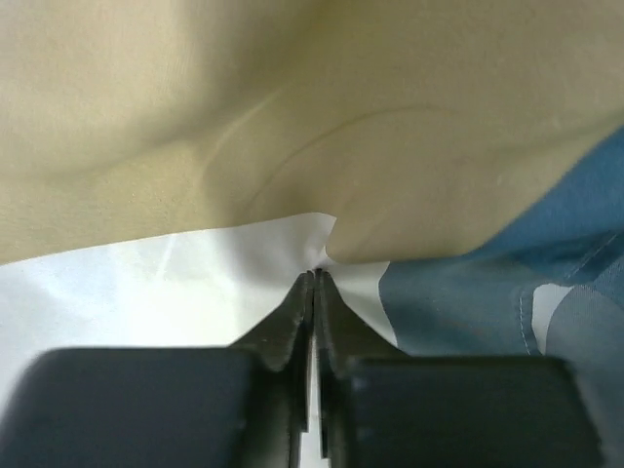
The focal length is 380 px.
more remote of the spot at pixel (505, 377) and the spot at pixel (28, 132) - the spot at pixel (28, 132)
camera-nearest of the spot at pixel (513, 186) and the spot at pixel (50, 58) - the spot at pixel (50, 58)
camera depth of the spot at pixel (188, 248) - 145 millimeters
